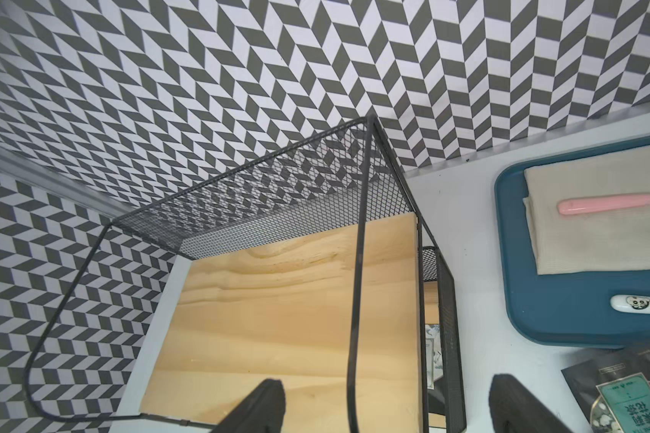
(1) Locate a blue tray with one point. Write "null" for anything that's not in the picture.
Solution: column 572, row 317
